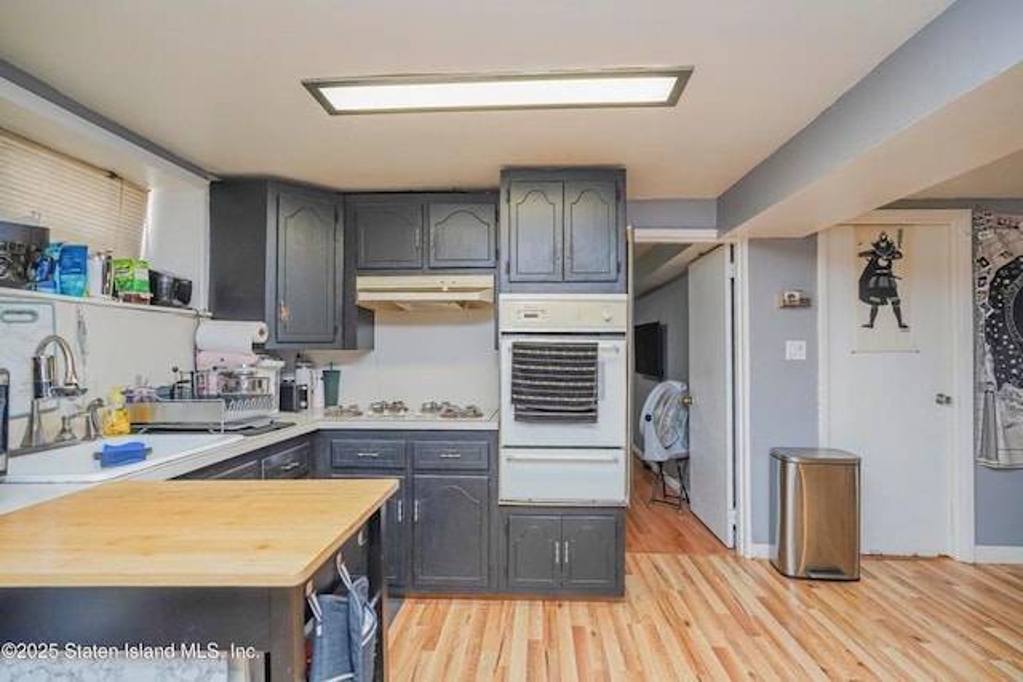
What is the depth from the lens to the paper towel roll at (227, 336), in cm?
272.9
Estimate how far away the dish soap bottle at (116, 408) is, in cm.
219.9
